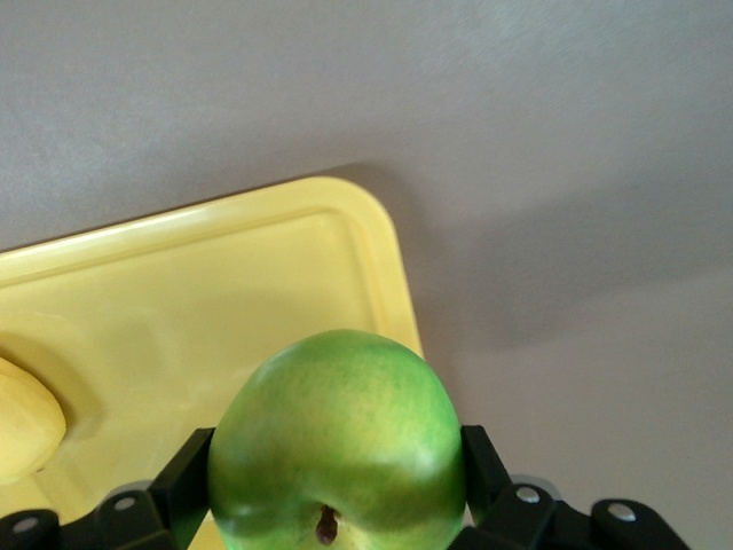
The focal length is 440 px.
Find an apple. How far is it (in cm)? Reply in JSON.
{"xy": [335, 453], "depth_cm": 11.5}
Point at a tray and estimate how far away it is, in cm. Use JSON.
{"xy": [143, 320], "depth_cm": 27.4}
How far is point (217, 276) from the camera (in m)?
0.260
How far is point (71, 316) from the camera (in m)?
0.275
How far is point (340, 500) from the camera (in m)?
0.115
